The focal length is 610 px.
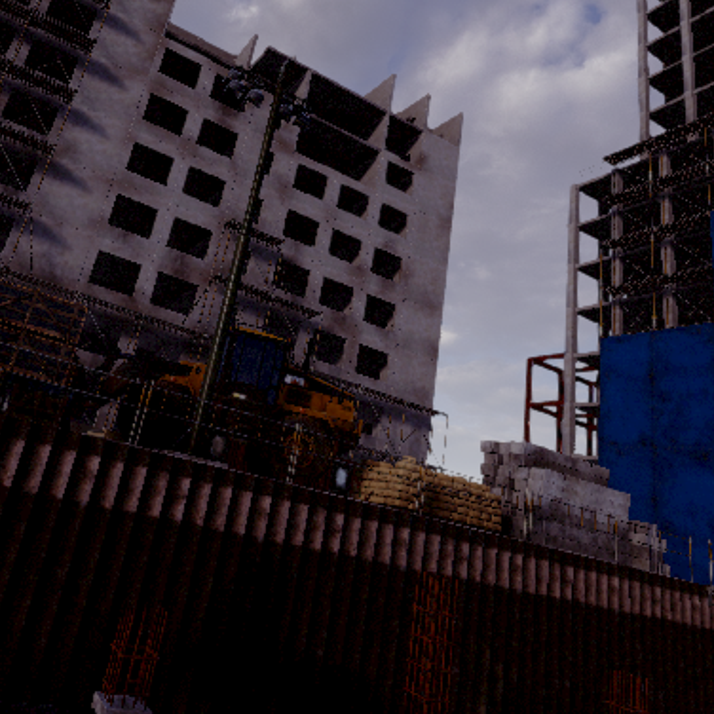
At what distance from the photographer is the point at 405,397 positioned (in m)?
47.9

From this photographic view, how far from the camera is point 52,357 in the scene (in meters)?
11.9

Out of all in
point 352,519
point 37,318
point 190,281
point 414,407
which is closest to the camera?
point 37,318

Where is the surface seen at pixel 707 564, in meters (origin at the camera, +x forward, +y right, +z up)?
(40.61, 19.44, -11.34)

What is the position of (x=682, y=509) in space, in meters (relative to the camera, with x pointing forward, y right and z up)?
(42.31, 19.18, -8.74)

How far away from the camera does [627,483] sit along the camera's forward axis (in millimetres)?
45365

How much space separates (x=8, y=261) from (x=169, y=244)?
1403 cm

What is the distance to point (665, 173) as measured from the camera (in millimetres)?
50363

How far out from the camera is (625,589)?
68.7 feet

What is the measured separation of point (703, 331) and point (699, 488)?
9873 millimetres

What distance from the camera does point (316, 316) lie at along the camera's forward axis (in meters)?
44.0

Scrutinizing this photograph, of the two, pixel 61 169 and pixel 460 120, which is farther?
pixel 460 120

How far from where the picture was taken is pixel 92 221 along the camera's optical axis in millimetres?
34907

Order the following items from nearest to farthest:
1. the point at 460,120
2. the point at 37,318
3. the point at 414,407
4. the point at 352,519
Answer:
the point at 37,318
the point at 352,519
the point at 414,407
the point at 460,120

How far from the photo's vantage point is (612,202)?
52708 millimetres

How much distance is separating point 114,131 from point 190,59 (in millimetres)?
8653

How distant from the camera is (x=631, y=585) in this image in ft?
69.8

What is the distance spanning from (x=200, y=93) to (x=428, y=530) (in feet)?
115

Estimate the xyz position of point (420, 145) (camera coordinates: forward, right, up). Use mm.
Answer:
(52620, 5425, 18697)

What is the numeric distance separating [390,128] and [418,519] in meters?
43.5

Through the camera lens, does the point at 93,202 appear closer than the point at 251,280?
Yes

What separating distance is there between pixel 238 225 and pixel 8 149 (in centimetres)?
1504

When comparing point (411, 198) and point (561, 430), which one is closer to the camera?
point (411, 198)
